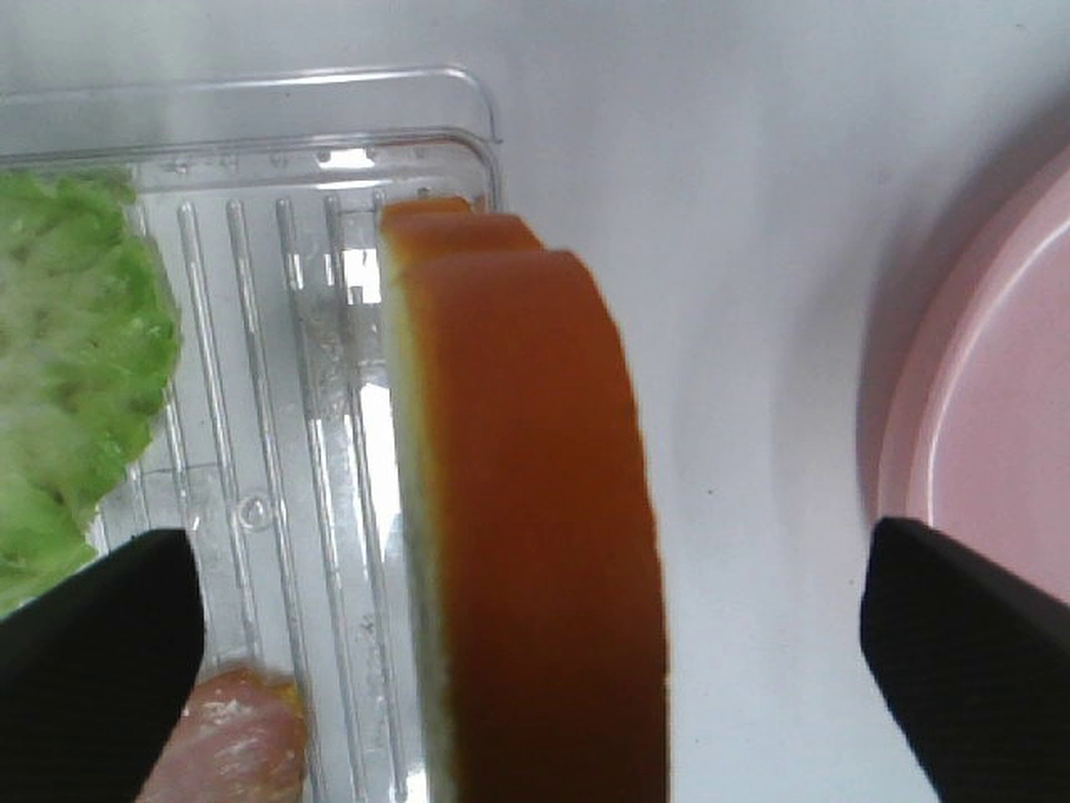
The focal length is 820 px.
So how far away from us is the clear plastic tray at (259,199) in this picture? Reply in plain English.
That's 194mm.
